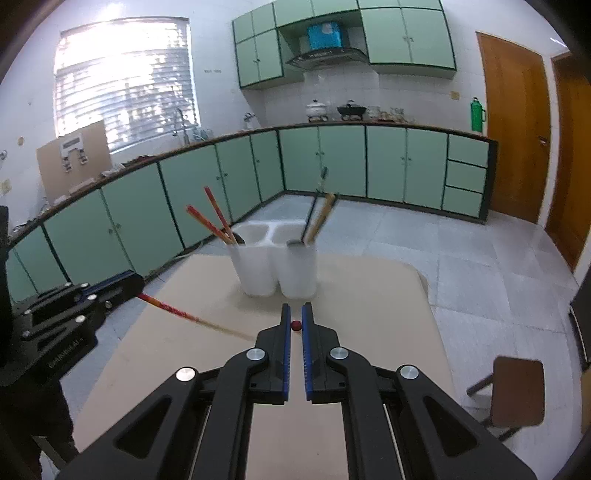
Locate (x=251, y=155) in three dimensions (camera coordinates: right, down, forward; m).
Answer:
(-0.412, -0.891, 1.946)

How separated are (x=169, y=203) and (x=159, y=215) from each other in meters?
0.12

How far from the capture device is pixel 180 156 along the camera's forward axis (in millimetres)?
1336

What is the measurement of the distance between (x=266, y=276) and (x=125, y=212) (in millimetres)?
1259

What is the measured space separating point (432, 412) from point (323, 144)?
7.428ft

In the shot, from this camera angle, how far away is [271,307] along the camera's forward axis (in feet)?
1.30

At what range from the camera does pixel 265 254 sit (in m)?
0.36

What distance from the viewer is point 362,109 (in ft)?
6.04

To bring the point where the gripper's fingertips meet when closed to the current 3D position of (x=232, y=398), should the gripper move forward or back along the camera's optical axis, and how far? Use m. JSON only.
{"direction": "back", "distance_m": 0.072}

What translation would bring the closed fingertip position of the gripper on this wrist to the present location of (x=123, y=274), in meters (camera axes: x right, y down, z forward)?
(-0.135, -0.018, 0.010)

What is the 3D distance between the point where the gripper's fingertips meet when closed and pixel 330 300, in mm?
278

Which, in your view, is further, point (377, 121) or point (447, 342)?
point (377, 121)

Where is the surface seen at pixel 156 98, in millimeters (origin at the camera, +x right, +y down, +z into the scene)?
(-1272, -1387, 1413)

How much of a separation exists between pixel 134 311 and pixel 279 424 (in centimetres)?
132.5

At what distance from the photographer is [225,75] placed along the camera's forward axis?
1.94 m

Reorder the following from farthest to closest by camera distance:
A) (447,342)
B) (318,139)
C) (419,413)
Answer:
(318,139), (447,342), (419,413)

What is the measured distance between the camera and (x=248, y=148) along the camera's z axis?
187.7cm

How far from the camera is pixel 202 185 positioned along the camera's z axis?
1558 millimetres

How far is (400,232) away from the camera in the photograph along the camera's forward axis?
156.0 cm

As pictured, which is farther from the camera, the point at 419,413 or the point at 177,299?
the point at 177,299

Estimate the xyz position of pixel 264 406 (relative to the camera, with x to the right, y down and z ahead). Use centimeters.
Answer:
(-4.0, 19.8, 23.9)

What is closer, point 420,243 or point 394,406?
point 394,406

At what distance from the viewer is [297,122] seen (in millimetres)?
2552

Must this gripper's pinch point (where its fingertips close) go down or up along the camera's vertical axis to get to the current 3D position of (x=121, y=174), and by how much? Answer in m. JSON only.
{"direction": "up", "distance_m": 0.499}

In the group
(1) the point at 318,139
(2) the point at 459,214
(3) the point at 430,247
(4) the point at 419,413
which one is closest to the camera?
(4) the point at 419,413

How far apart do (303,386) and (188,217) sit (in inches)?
61.55

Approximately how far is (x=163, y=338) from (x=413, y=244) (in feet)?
4.97
